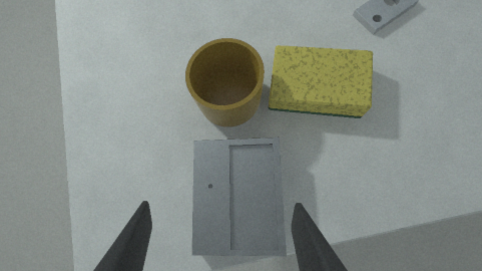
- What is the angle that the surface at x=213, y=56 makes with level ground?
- 87 deg
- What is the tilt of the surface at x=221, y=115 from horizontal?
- 87 deg
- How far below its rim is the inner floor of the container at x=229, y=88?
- 5.4 centimetres
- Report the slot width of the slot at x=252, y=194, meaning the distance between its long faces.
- 4.4 centimetres
